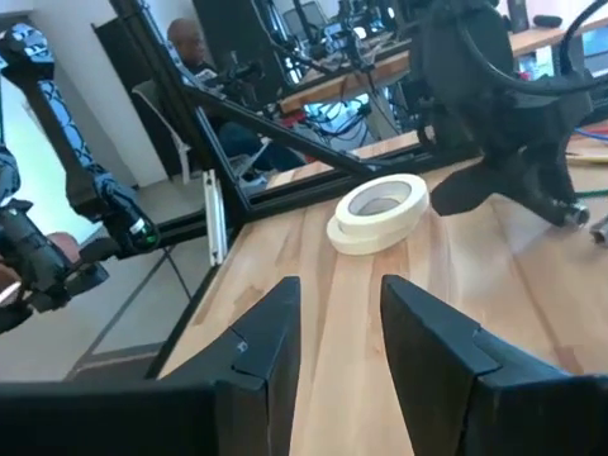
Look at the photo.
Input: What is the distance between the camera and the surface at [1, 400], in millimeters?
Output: approx. 36 mm
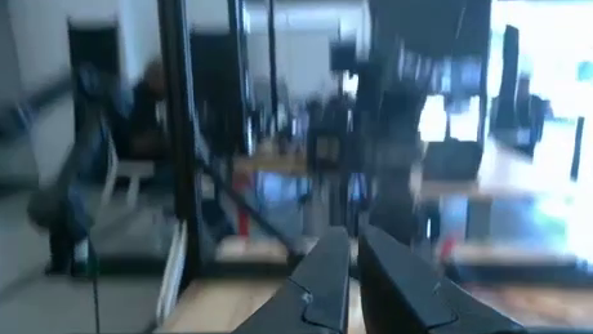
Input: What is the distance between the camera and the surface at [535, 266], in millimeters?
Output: approx. 720 mm
